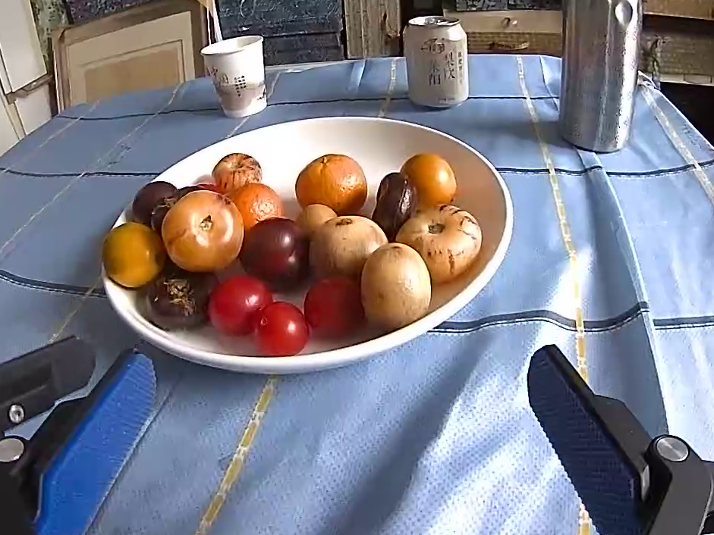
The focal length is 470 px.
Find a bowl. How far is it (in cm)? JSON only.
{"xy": [379, 143], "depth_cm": 37.4}
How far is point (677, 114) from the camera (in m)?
0.381
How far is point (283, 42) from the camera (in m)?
1.368
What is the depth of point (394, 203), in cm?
26.9
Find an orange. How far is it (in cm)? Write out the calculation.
Pixel: (333, 180)
Edge pixels: (299, 175), (367, 190)
Span in the image = sqrt((367 - 299)**2 + (190 - 175)**2) = 70 px
Physical span ~ 4.5 cm
Depth = focal length * physical span / span in the image = 470 * 4.5 / 70 = 30.2 cm
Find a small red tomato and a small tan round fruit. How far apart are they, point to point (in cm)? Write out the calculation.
Small red tomato: pixel (283, 331), depth ~ 21.0 cm
Small tan round fruit: pixel (397, 290), depth ~ 20.3 cm
Gap across the image ~ 5.5 cm
Depth gap = 21.0 - 20.3 = 0.7 cm
Total distance = sqrt(gap across the image**2 + depth gap**2) = sqrt(5.5**2 + 0.7**2) = 5.5 cm
